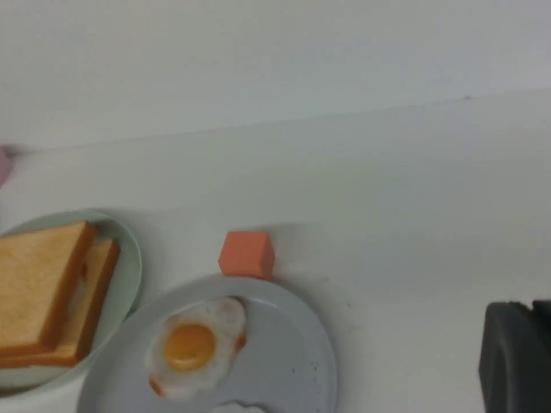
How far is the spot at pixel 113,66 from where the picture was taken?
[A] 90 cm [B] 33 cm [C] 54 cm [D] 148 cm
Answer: C
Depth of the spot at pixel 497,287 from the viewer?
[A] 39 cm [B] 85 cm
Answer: A
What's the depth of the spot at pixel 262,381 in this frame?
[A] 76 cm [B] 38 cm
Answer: B
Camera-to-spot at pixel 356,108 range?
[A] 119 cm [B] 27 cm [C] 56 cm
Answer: C
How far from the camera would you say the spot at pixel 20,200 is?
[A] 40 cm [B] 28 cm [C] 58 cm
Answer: C
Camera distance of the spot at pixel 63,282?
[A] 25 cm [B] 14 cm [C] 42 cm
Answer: C
